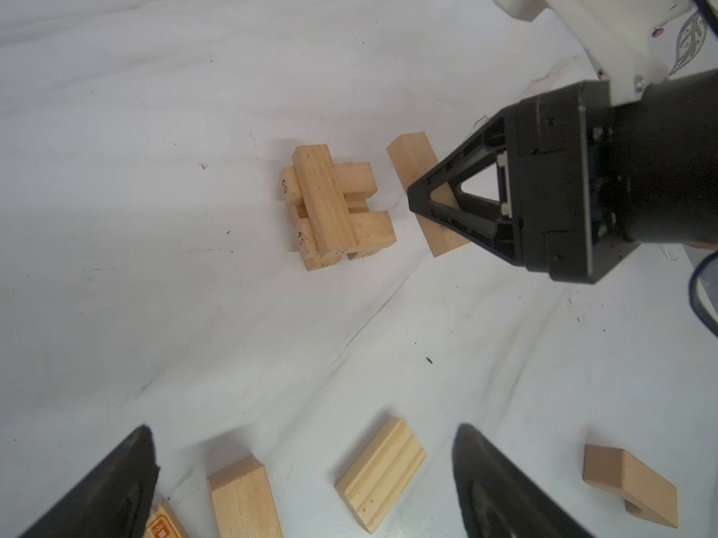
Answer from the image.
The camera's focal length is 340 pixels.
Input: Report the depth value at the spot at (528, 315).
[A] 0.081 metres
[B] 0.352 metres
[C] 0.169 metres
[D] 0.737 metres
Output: [B]
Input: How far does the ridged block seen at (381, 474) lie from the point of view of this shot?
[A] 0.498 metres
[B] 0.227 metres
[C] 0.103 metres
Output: [B]
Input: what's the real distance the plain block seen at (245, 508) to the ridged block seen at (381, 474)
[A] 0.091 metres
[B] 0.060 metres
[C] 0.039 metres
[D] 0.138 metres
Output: [A]
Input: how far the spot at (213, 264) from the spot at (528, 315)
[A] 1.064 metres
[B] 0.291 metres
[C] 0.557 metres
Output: [B]
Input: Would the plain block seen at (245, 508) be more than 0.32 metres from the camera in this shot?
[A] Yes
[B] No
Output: [B]
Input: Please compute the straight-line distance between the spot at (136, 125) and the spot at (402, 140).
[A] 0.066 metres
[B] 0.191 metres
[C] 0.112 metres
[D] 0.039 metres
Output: [B]
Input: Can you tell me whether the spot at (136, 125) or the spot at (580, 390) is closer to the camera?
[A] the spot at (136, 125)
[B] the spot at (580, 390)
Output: [A]
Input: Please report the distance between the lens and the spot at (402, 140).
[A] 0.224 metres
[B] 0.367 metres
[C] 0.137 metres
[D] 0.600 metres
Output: [A]
